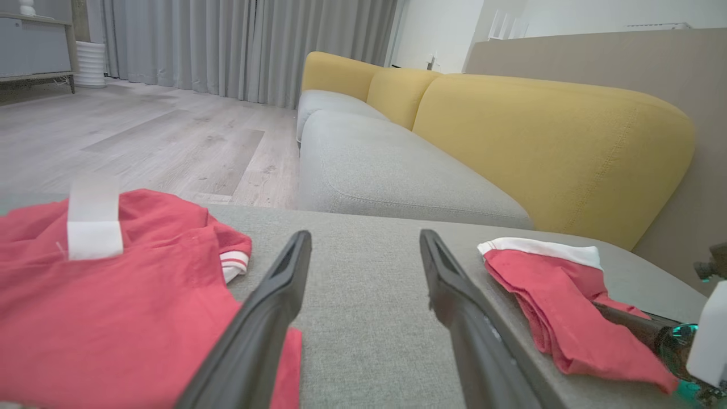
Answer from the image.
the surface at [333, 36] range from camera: 303.8 centimeters
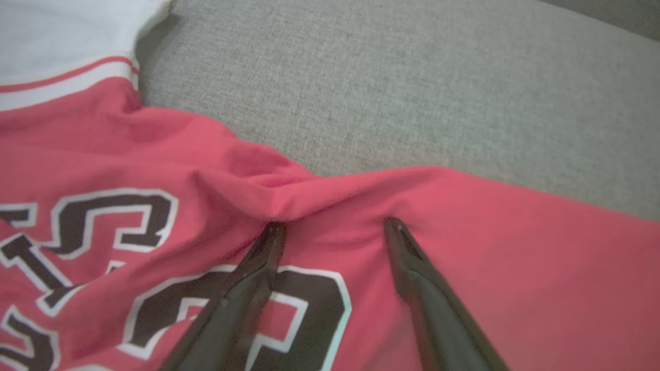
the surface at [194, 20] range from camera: 13.5 centimeters
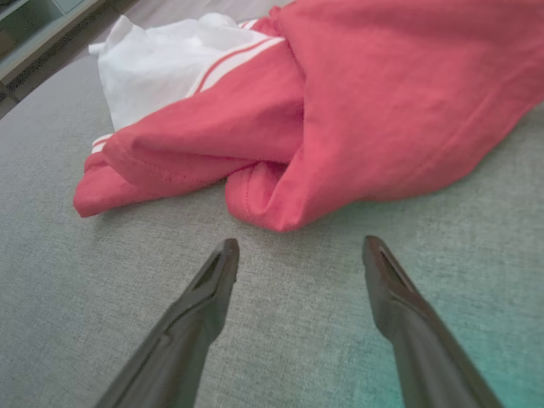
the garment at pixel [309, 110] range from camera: 13.1 centimeters
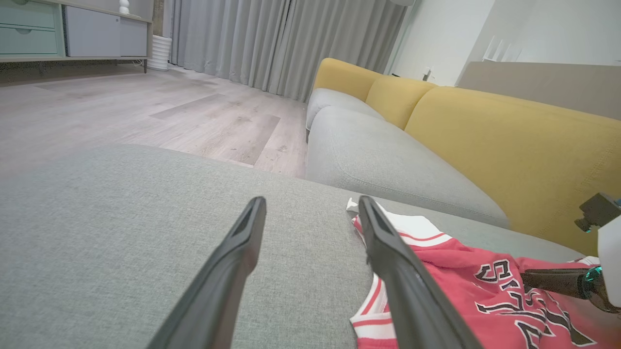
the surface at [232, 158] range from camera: 123.6 centimeters
